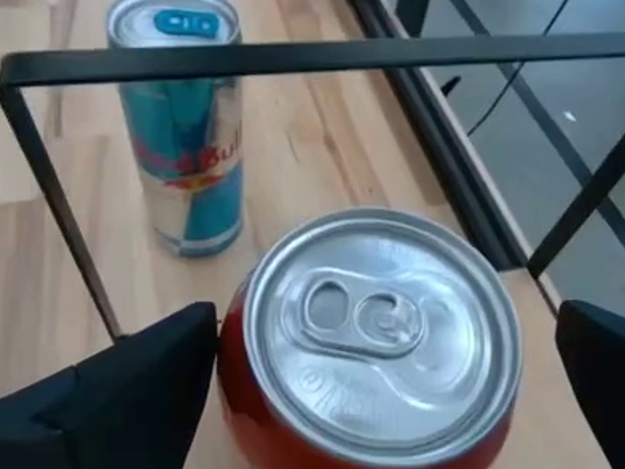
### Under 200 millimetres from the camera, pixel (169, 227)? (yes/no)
no

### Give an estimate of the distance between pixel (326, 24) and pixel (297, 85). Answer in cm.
around 9.1 centimetres

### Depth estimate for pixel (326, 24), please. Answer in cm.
around 45.1 centimetres

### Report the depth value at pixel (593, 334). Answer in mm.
around 90 millimetres

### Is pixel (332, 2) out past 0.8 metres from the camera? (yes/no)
no

